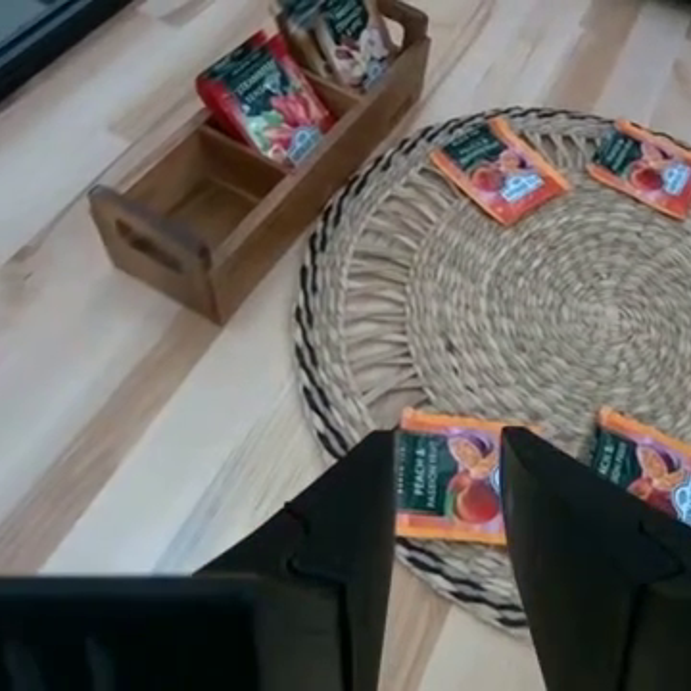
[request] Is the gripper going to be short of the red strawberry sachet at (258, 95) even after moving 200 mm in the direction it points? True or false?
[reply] True
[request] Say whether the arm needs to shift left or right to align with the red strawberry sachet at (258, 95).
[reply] left
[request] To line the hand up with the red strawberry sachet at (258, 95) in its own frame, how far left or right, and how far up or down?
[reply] 92 mm left and 72 mm up
